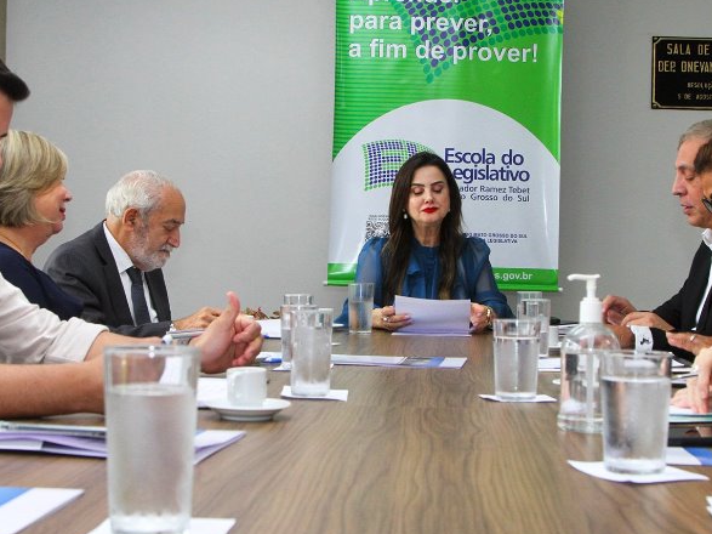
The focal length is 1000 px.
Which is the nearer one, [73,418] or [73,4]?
[73,418]

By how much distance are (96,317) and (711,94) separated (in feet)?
12.6

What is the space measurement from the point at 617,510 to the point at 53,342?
1452mm

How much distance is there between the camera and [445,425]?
1.52 m

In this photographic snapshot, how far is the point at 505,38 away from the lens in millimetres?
5172

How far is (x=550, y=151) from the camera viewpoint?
17.1 feet

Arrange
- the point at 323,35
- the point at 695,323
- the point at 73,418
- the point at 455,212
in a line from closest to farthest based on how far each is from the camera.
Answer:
the point at 73,418 → the point at 695,323 → the point at 455,212 → the point at 323,35

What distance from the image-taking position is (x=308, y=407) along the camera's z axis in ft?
5.55

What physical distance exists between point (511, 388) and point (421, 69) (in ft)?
11.8

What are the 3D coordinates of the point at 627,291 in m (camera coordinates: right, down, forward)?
(1.54, 0.14, 5.70)

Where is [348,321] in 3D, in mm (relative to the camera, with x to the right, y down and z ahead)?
(-27, 200, 3698)

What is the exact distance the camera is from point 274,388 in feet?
6.33

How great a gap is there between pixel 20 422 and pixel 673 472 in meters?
0.87

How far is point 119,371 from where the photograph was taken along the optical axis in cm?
82

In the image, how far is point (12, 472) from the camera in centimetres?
108

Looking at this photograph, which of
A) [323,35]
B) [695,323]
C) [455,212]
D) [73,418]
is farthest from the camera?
[323,35]

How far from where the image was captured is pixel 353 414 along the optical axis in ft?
5.30

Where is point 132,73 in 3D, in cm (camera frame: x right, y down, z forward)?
(-127, -110, 565)

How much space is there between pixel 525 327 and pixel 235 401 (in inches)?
21.5

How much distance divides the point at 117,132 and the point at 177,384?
5.07 m

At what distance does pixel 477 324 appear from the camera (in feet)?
11.7

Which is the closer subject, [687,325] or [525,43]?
[687,325]

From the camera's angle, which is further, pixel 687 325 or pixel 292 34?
pixel 292 34
